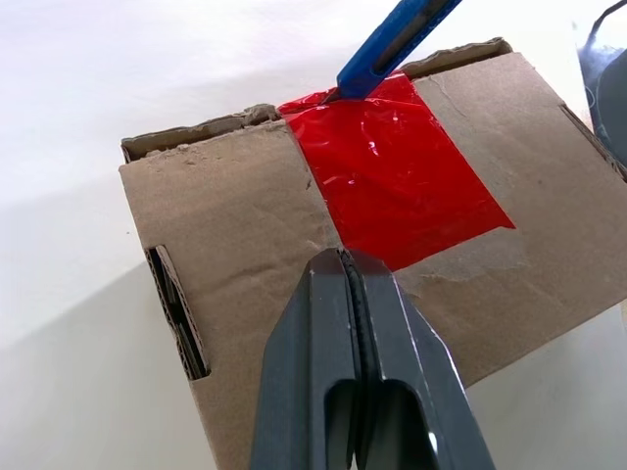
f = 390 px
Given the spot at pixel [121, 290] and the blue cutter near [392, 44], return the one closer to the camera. blue cutter near [392, 44]
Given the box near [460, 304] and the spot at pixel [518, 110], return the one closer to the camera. box near [460, 304]
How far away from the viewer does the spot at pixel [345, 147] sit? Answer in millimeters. 125
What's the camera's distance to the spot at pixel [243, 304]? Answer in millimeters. 100
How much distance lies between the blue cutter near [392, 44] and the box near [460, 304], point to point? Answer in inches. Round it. 3
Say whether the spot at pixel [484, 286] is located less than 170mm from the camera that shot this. Yes
